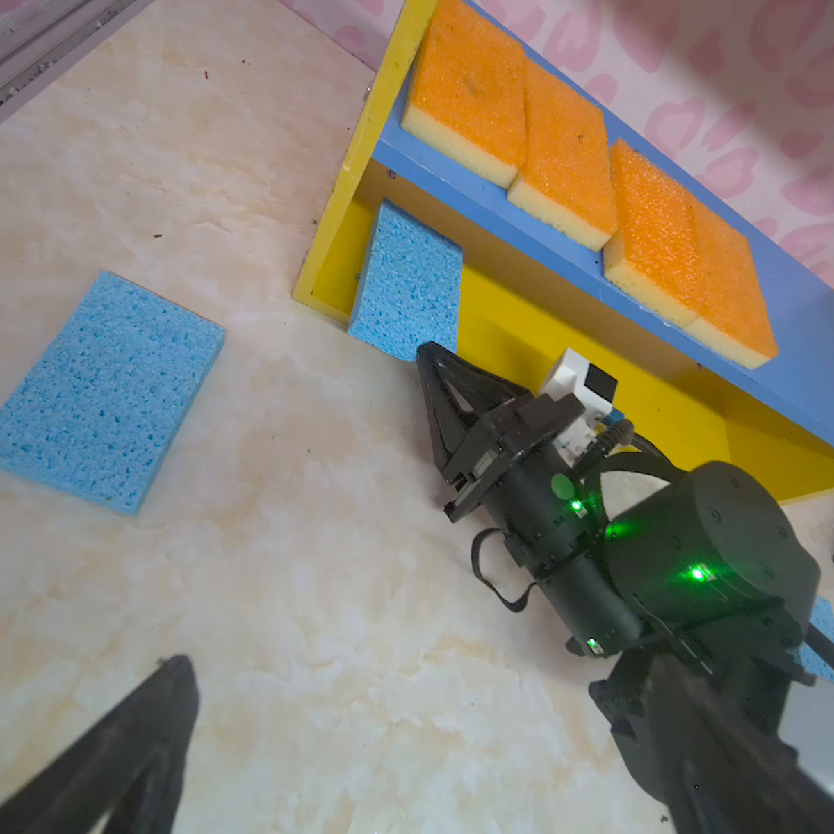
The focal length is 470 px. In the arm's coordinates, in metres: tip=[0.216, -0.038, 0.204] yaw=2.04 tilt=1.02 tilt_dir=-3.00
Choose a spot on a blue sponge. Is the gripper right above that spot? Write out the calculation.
Blue sponge: at (84, 427)
Spot straight below the gripper: (239, 677)
Offset right in the image ≈ -0.100 m
Offset up in the image ≈ 0.111 m
Image right, in the arm's axes = (cos(yaw), sin(yaw)) = (cos(2.04), sin(2.04)) = (-0.452, 0.892)
Image up, in the arm's axes = (-sin(yaw), cos(yaw)) = (-0.892, -0.452)
Move = offset right × image right + offset up × image up = -0.100 × (-0.452, 0.892) + 0.111 × (-0.892, -0.452) = (-0.054, -0.139) m
Target = tip + move = (0.216, -0.038) + (-0.054, -0.139) = (0.162, -0.177) m
Distance to move = √((-0.054)² + (-0.139)²) = 0.149 m
Lined up (within 0.02 m)? 0.149 ≥ 0.02, so no
